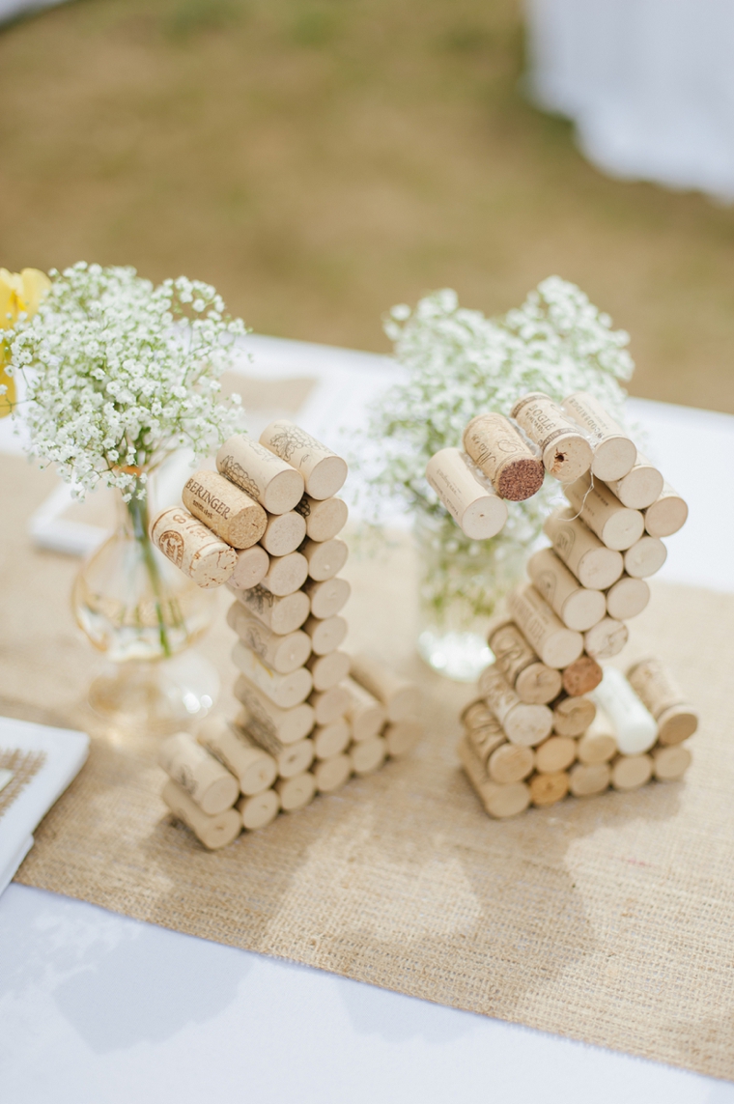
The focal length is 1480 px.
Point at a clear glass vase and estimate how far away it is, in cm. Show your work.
Position in the image: (145, 628)
Edge pixels: (116, 492), (167, 730)
Apparent size = sqrt((167 - 116)**2 + (730 - 492)**2) = 243 px
Physical size ~ 14.6 cm
Distance = focal length * physical size / apparent size = 1480 * 14.6 / 243 = 88.9 cm
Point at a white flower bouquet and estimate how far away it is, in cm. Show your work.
Position in the image: (465, 388)
Edge pixels: (426, 614), (546, 279)
Apparent size = sqrt((546 - 426)**2 + (614 - 279)**2) = 356 px
Physical size ~ 20.8 cm
Distance = focal length * physical size / apparent size = 1480 * 20.8 / 356 = 86.5 cm
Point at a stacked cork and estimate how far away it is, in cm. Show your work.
Position in the image: (277, 639)
Edge pixels: (270, 424), (287, 808)
Apparent size = sqrt((287 - 270)**2 + (808 - 424)**2) = 384 px
Physical size ~ 21.1 cm
Distance = focal length * physical size / apparent size = 1480 * 21.1 / 384 = 81.3 cm
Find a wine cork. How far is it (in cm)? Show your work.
Position in the image: (626, 713)
Edge pixels: (604, 671), (646, 750)
Apparent size = sqrt((646 - 604)**2 + (750 - 671)**2) = 89 px
Physical size ~ 5.2 cm
Distance = focal length * physical size / apparent size = 1480 * 5.2 / 89 = 86.5 cm
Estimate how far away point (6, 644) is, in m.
0.95
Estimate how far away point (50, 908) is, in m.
0.79
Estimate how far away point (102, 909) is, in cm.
79.4
